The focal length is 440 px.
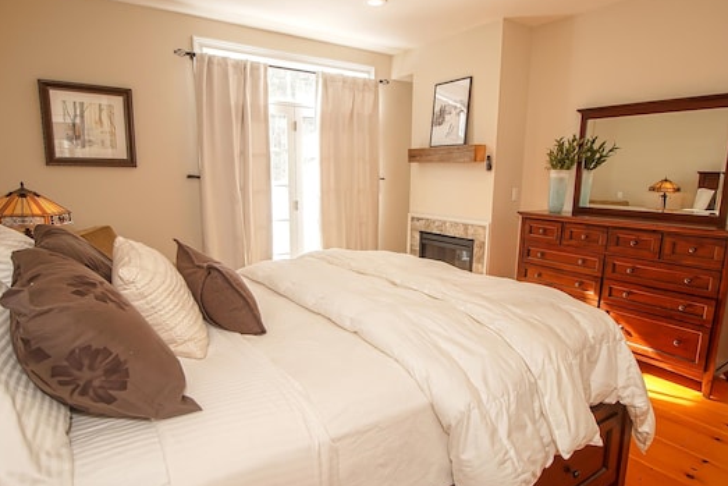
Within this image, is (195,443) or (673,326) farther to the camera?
(673,326)

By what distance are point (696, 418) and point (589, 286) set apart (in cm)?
102

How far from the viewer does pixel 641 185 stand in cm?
332

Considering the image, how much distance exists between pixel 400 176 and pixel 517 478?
3992 millimetres

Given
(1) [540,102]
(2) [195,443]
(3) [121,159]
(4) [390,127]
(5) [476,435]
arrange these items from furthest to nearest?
(4) [390,127] > (1) [540,102] > (3) [121,159] > (5) [476,435] > (2) [195,443]

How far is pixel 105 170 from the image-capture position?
10.9 ft

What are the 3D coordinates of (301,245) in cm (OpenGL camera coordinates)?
(-63, -3, -434)

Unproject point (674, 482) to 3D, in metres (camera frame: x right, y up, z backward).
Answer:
(1.41, -1.09, -2.00)

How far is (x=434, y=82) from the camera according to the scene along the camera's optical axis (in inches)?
170

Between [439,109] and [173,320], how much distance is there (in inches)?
141

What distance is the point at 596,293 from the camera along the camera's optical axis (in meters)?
3.20

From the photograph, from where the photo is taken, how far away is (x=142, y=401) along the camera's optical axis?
0.92 meters

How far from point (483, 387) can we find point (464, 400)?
0.09 m

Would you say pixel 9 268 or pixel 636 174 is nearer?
pixel 9 268

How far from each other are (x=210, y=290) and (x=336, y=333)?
0.48m

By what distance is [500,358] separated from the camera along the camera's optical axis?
4.28ft

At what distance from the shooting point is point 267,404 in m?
1.04

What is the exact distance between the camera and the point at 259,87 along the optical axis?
12.5 ft

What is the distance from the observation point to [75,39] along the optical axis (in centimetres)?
313

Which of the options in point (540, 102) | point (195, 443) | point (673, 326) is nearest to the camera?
point (195, 443)

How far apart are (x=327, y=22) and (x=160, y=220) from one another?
2.21 metres

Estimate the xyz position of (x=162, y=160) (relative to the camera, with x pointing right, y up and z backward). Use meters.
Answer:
(-1.65, 0.67, -3.53)

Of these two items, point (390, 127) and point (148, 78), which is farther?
point (390, 127)
